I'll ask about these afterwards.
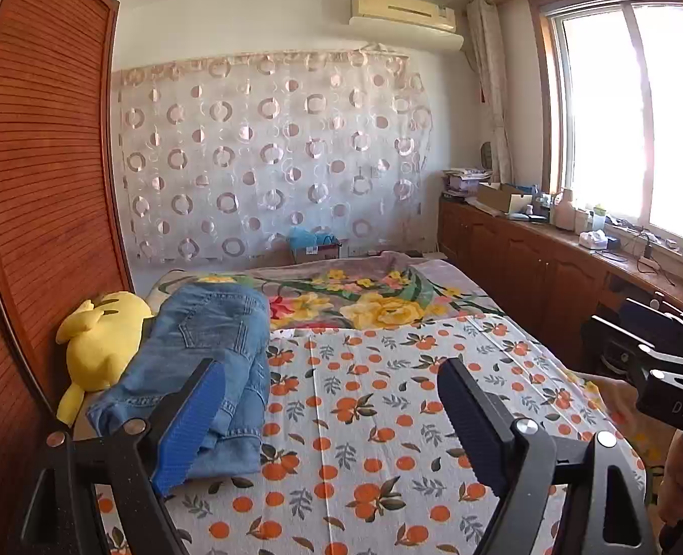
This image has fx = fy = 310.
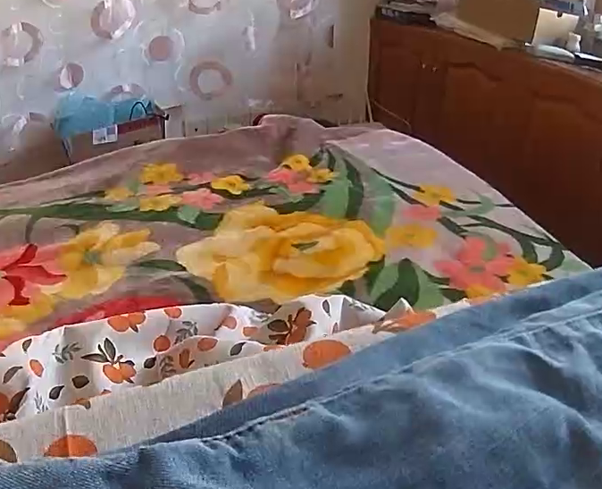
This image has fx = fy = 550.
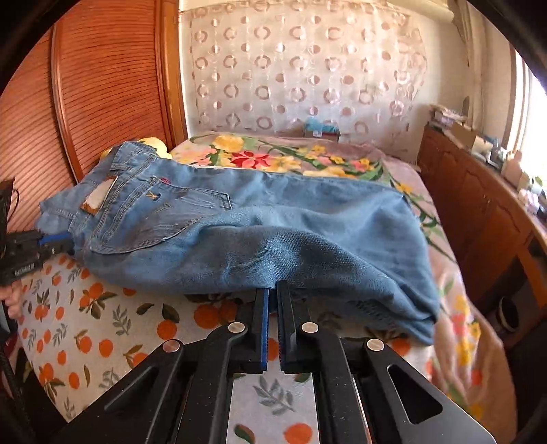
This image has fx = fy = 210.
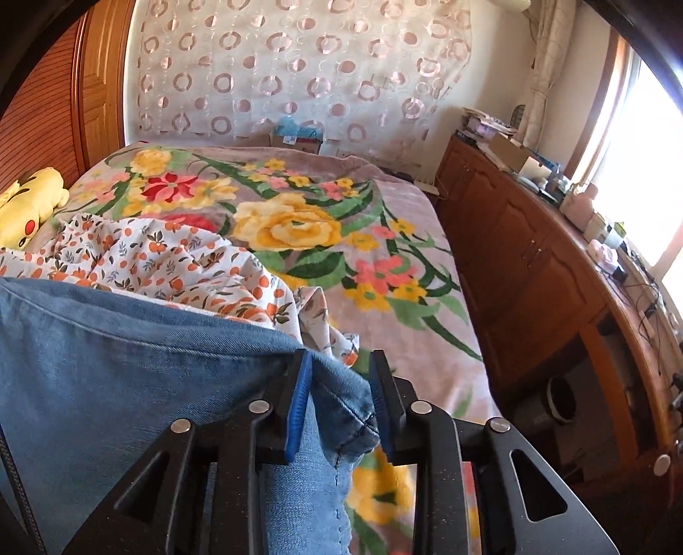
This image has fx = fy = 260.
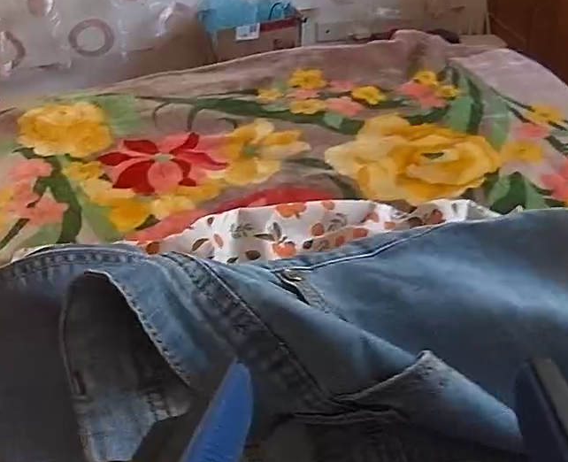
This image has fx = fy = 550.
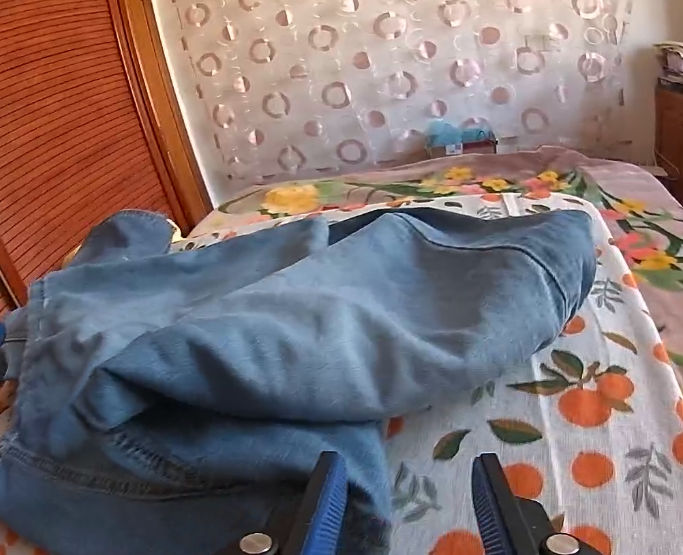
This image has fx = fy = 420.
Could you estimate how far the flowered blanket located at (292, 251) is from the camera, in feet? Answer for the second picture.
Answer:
2.6
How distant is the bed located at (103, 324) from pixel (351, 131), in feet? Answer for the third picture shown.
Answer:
6.7
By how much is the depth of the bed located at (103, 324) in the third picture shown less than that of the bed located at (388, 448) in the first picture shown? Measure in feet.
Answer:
0.5
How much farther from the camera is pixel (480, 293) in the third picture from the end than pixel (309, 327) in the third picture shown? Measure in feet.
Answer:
3.6
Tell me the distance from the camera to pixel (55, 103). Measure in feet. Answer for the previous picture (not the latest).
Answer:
3.6
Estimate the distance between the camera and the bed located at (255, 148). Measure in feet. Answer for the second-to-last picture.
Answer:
3.2
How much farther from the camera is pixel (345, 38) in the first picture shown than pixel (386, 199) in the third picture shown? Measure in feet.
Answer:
4.7
